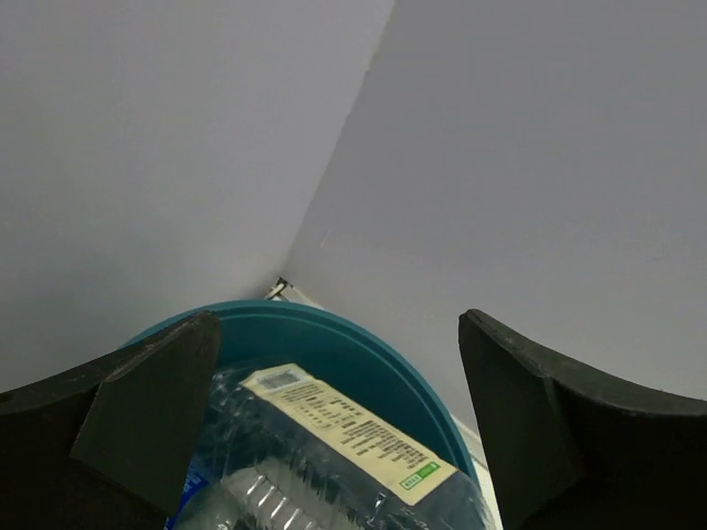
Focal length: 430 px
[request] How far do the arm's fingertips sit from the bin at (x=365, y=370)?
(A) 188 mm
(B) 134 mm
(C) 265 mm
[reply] (A)
